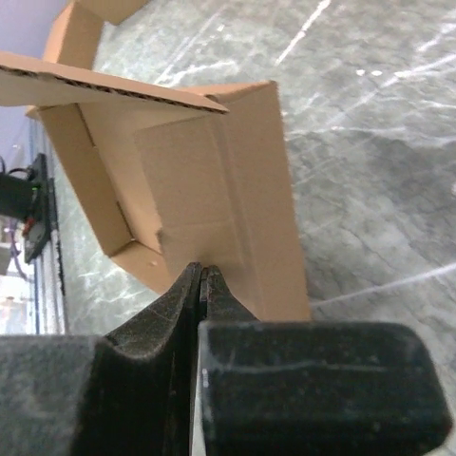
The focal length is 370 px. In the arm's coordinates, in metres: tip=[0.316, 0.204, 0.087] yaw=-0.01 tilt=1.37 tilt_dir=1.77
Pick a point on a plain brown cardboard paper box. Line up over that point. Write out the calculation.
Plain brown cardboard paper box: at (178, 173)
Going straight down, the gripper lands at: (316, 297)
Gap right in the image: about 0.012 m, ignoring height (the point only appears left of the landing spot because of the viewpoint)
Gap up in the image: about 0.026 m
Image right, in the arm's axes = (cos(yaw), sin(yaw)) = (cos(-0.01), sin(-0.01)) = (1.000, -0.010)
Image up, in the arm's axes = (-sin(yaw), cos(yaw)) = (0.010, 1.000)
Move = gap right * image right + gap up * image up = 0.012 * (1.000, -0.010) + 0.026 * (0.010, 1.000) = (0.012, 0.026) m
New position = tip + move = (0.316, 0.204) + (0.012, 0.026) = (0.328, 0.230) m
Distance to move = sqrt(0.012^2 + 0.026^2) = 0.029 m
Lined up to begin with (within 0.02 m)? 0.029 >= 0.02, so no
